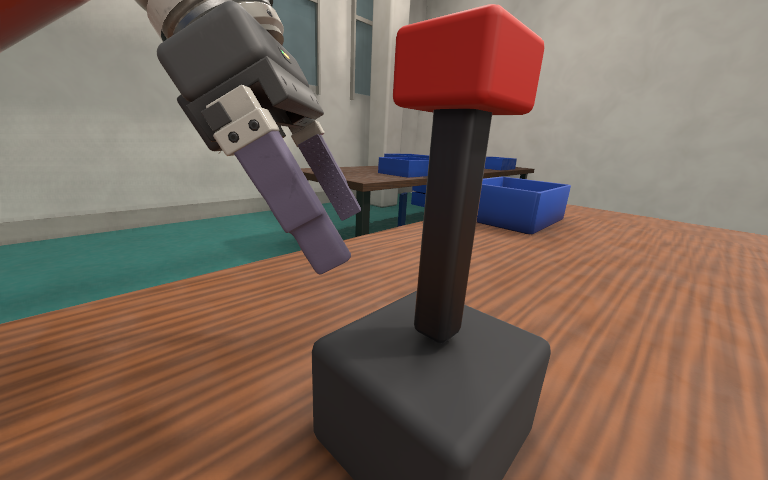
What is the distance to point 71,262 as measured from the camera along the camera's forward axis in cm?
228.8

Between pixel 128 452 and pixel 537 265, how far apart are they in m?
0.56

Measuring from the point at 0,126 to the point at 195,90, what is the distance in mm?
3698

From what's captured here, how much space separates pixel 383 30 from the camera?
397.8cm

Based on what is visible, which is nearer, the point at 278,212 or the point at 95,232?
the point at 278,212

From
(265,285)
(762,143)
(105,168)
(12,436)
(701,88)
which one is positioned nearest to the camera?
(12,436)

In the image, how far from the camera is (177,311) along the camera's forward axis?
34.9 centimetres

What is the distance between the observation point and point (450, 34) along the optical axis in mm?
127

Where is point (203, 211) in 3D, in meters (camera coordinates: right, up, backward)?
(-2.048, 0.323, -3.552)

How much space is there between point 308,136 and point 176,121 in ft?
12.24

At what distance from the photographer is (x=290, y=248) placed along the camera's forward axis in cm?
280.3

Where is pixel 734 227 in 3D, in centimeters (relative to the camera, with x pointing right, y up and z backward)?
(376.5, 13.4, -336.3)

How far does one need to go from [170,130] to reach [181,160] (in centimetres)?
30.1

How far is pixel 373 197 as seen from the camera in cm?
467.3

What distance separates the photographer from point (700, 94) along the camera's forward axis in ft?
10.99

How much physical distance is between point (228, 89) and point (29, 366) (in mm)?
303

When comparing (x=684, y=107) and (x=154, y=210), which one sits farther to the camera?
(x=684, y=107)

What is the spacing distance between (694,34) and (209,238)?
537.5cm

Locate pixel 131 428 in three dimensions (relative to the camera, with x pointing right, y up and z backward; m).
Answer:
(-0.171, -0.127, -0.212)

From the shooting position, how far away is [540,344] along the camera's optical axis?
20.1 cm

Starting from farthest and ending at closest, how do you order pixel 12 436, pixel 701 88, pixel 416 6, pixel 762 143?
1. pixel 416 6
2. pixel 701 88
3. pixel 762 143
4. pixel 12 436

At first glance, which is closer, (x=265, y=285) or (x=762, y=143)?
(x=265, y=285)

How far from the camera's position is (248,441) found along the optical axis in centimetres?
20.7
